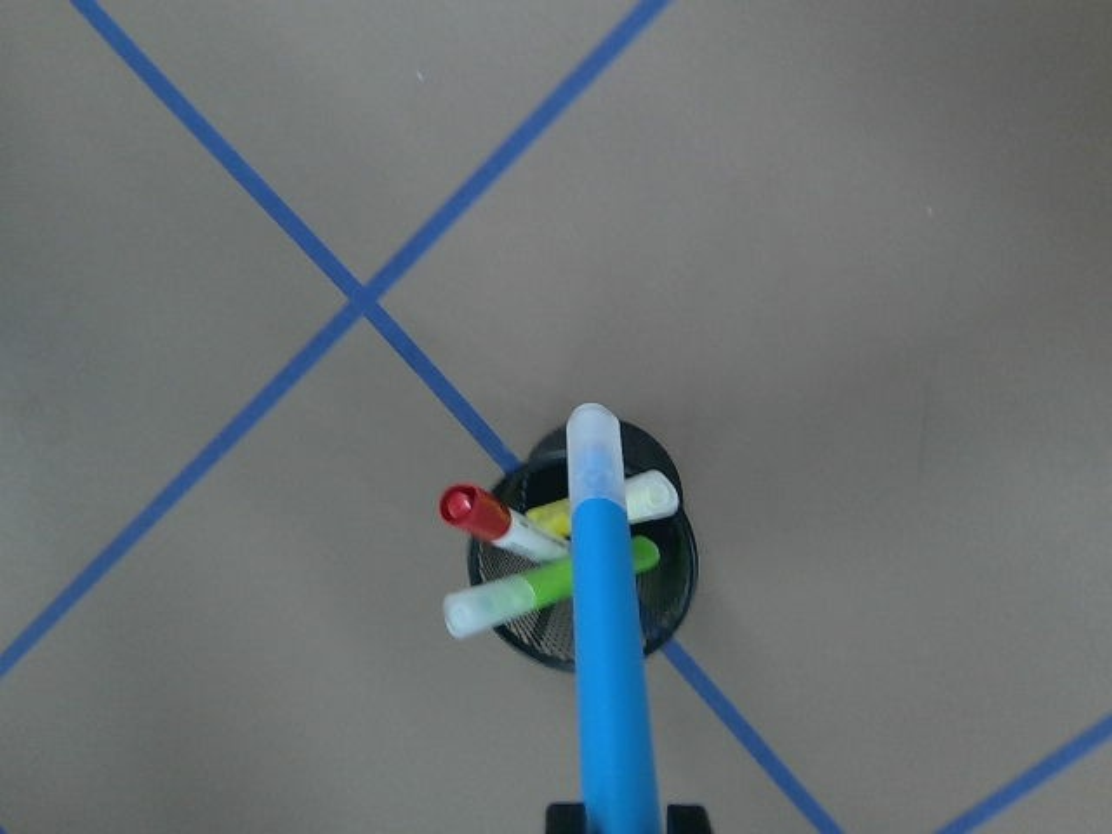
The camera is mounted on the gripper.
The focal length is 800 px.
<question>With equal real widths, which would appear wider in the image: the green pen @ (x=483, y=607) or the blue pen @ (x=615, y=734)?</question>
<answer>the blue pen</answer>
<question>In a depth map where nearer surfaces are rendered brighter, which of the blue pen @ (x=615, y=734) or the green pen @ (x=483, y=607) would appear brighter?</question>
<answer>the blue pen</answer>
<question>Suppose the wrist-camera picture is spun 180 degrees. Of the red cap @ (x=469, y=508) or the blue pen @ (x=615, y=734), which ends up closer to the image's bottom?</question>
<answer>the red cap</answer>
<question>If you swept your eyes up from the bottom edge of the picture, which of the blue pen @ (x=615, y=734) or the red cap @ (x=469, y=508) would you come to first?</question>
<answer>the blue pen</answer>
